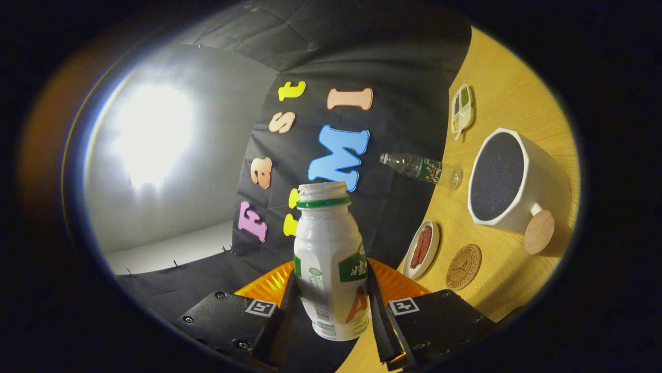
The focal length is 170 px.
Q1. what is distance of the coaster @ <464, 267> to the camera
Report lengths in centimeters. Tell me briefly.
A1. Looking through the camera, the coaster @ <464, 267> is about 20.5 cm away.

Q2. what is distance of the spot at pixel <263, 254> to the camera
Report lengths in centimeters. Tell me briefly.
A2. Looking through the camera, the spot at pixel <263, 254> is about 114.3 cm away.

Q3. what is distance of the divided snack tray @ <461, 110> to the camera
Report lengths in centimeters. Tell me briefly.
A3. Looking through the camera, the divided snack tray @ <461, 110> is about 36.8 cm away.

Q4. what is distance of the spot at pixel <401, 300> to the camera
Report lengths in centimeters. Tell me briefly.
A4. Looking through the camera, the spot at pixel <401, 300> is about 6.4 cm away.

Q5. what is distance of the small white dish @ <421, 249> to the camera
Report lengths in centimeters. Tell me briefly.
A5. Looking through the camera, the small white dish @ <421, 249> is about 42.7 cm away.

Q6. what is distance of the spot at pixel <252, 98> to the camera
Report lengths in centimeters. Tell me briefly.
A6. Looking through the camera, the spot at pixel <252, 98> is about 113.9 cm away.

